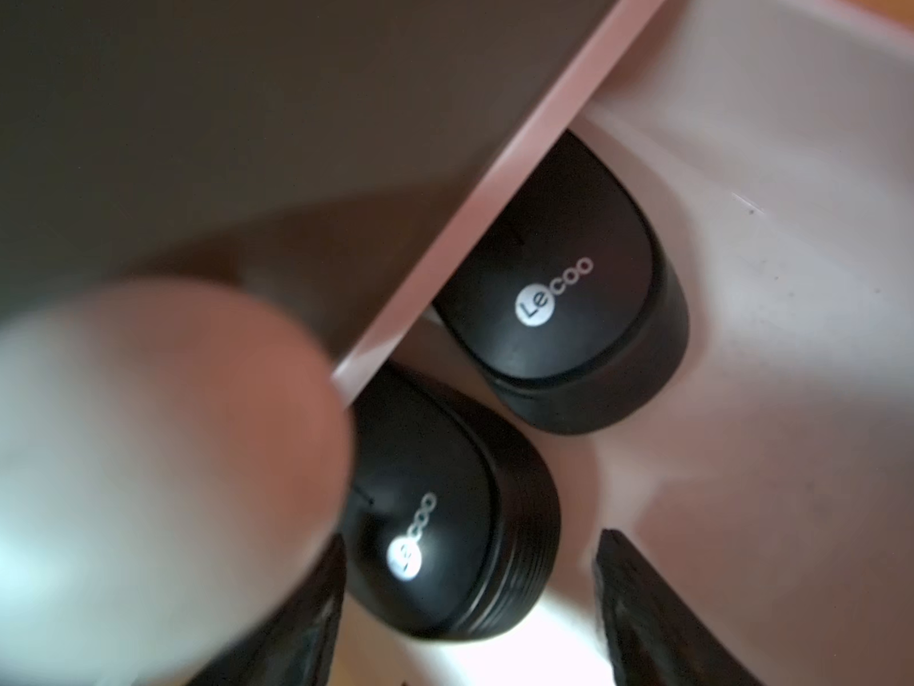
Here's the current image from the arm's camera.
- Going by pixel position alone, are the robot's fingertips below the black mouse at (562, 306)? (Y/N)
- Y
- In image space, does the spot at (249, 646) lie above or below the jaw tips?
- below
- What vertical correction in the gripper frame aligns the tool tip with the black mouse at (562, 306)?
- 48 mm up
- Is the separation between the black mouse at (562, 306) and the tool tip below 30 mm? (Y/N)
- N
